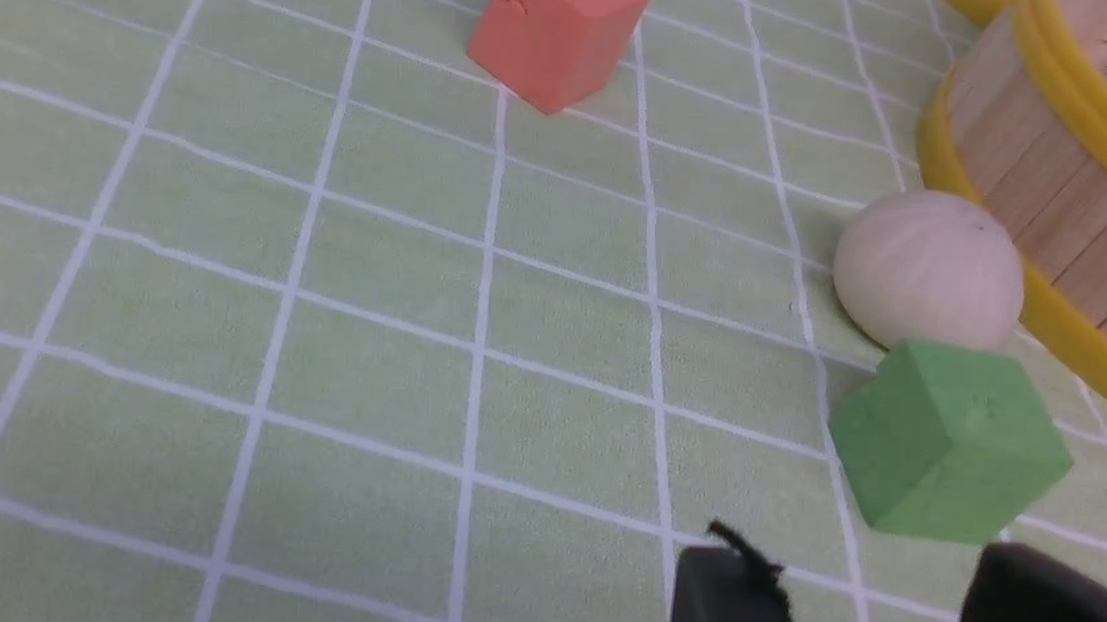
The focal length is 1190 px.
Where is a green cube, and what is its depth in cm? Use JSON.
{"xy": [948, 442], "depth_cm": 26.9}
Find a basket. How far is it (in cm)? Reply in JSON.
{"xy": [1091, 229], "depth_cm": 35.3}
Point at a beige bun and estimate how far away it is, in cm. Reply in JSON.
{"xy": [928, 269], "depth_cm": 32.0}
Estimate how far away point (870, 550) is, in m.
0.285
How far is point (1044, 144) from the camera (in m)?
0.366
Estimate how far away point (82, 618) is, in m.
0.211
